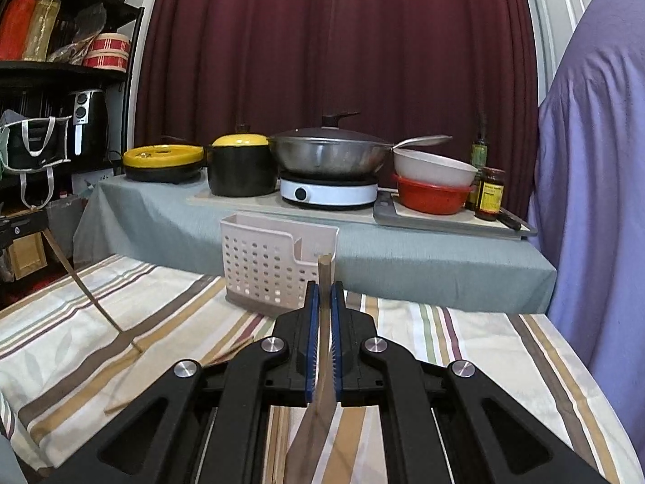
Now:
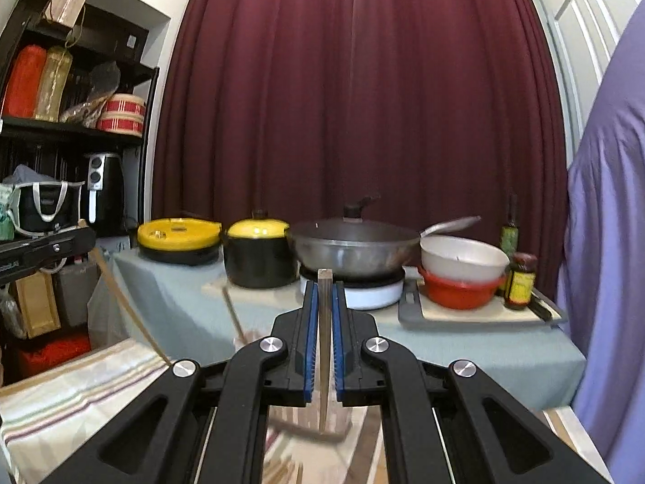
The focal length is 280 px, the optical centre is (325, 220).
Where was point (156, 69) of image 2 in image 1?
[141, 8]
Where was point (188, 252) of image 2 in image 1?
[172, 169]
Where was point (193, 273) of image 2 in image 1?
[177, 188]
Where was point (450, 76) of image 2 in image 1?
[428, 13]
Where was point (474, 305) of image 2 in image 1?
[445, 210]
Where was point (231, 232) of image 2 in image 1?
[214, 144]
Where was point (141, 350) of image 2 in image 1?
[127, 261]
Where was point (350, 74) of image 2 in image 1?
[332, 7]
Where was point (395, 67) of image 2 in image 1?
[376, 2]
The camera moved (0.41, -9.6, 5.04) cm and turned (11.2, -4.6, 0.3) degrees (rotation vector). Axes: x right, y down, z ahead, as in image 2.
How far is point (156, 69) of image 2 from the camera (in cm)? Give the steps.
In image 1: (141, 8)
Lens distortion: too large to triangulate
Depth ≈ 99.8 cm
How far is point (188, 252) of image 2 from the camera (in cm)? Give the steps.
In image 1: (172, 169)
Lens distortion: too large to triangulate
Depth ≈ 76.6 cm
